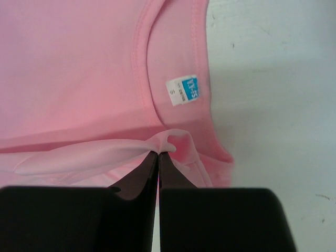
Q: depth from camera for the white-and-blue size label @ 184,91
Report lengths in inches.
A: Around 7.5 inches
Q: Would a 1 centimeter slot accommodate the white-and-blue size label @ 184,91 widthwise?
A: Nope
